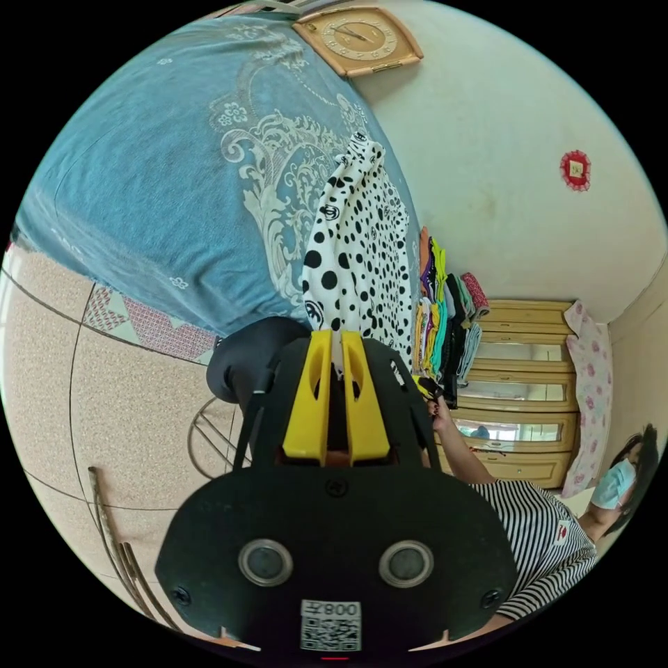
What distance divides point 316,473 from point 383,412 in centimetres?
3.6

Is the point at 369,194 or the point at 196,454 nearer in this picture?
the point at 369,194

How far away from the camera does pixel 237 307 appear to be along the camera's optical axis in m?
0.242

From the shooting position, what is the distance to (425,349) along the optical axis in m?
0.931

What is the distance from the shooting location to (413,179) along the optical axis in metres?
0.841

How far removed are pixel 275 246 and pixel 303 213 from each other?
0.094m

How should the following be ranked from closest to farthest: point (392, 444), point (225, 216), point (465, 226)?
point (392, 444)
point (225, 216)
point (465, 226)

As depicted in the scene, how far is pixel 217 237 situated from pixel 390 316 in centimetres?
50.5

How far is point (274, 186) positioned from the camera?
0.204m

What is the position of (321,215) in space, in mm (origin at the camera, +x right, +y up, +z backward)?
(-26, 203, -282)

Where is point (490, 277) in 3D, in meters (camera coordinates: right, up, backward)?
(1.445, 0.585, -1.443)

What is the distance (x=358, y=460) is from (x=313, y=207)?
0.336 meters

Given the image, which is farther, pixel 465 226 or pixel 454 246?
pixel 454 246

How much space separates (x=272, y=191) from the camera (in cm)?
20.3

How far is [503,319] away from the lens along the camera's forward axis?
1587mm

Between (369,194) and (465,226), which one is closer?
(369,194)

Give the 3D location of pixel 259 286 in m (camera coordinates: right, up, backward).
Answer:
(-0.093, 0.063, -0.216)

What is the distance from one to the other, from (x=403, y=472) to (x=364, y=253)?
0.440 metres

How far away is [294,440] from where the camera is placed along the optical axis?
0.210 feet

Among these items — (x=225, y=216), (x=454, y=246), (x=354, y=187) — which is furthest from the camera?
(x=454, y=246)

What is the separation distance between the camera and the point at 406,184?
2.794 feet

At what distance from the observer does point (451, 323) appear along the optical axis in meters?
1.370

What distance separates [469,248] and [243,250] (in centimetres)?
166.3
